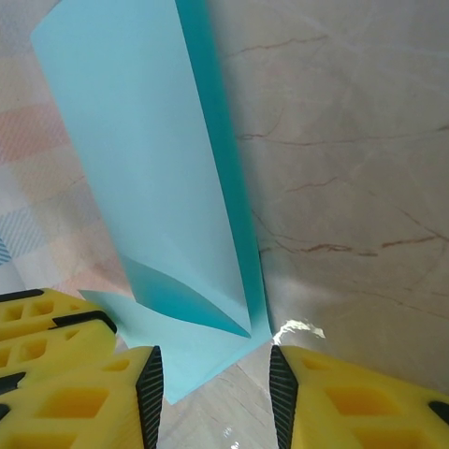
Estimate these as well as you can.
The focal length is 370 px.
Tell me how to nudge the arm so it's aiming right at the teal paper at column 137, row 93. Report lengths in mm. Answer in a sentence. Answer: Aligning the claw with the teal paper at column 137, row 93 in the tool frame takes 22 mm to the left and 61 mm up.
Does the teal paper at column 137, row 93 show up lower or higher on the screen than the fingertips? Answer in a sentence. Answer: The teal paper at column 137, row 93 is higher in the camera image.
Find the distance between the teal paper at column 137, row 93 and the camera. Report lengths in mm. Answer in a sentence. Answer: The depth of the teal paper at column 137, row 93 is 101 mm.
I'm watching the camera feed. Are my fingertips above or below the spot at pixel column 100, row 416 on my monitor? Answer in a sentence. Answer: In the image, the fingertips are above the spot at pixel column 100, row 416.
